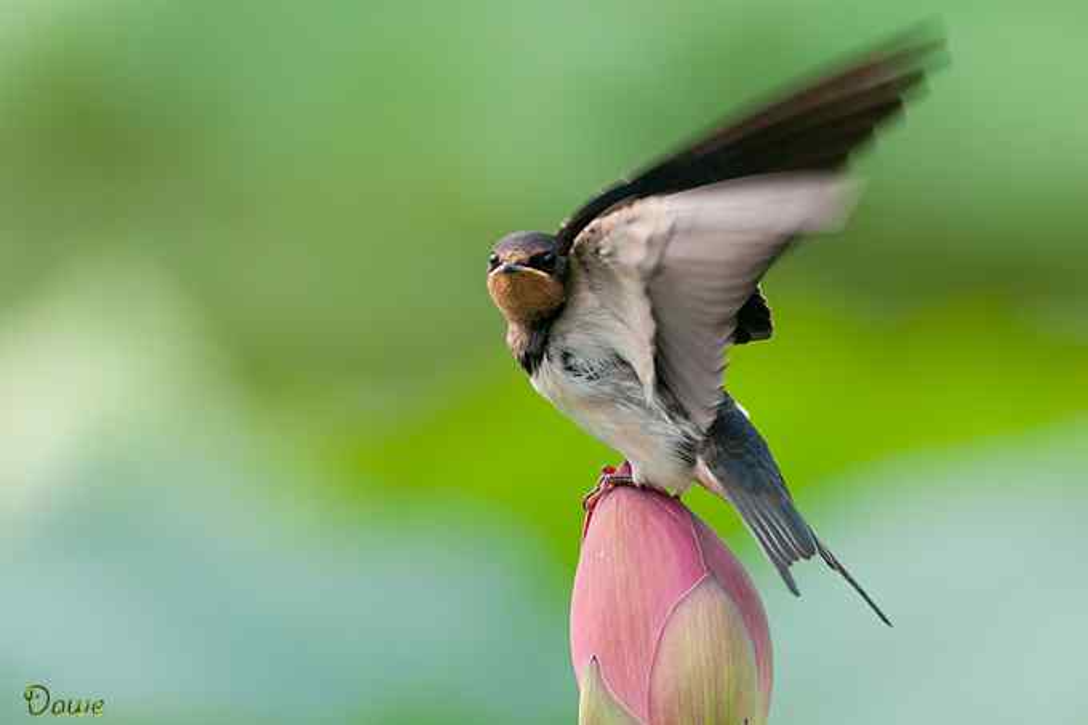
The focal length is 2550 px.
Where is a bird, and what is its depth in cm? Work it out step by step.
Pixel: (698, 288)
Edges: (588, 500), (904, 34)
Size in pixels = √((904 − 588)² + (500 − 34)²) = 563 px
Physical size ≈ 13.0 cm
Distance from the camera = focal length × physical size / size in pixels = 2550 × 13.0 / 563 = 58.9 cm
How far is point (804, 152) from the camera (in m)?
0.550
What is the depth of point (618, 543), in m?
0.580
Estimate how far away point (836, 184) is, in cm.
53.7
